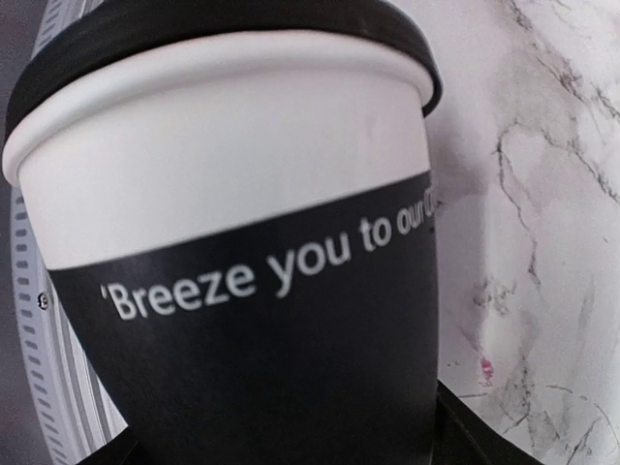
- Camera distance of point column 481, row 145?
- 10.3cm from the camera.
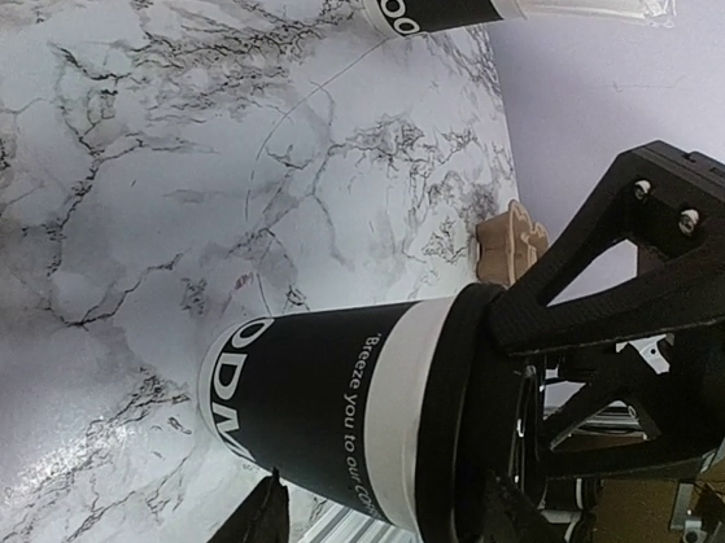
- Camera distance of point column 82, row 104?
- 13.0cm from the camera.
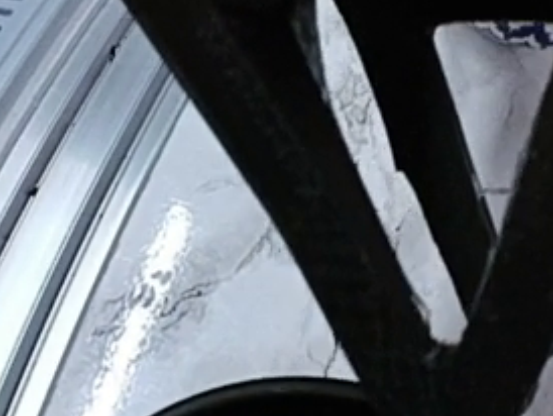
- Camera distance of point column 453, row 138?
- 12.0cm from the camera.
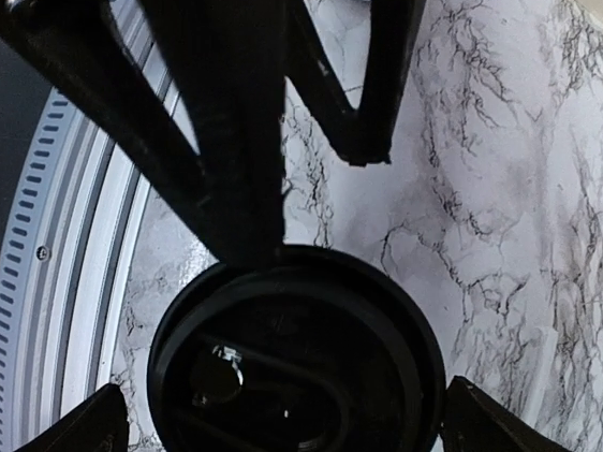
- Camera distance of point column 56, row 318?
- 21.6cm from the camera.
